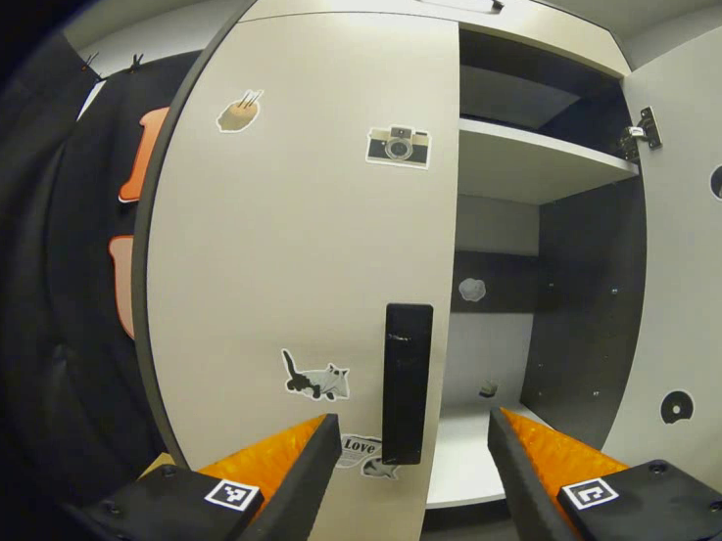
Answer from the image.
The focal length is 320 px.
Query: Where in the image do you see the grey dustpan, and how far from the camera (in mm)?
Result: no grey dustpan visible
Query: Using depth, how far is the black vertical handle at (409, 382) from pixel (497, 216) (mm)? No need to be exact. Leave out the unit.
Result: 455
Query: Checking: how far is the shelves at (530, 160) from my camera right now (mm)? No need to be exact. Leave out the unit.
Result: 308
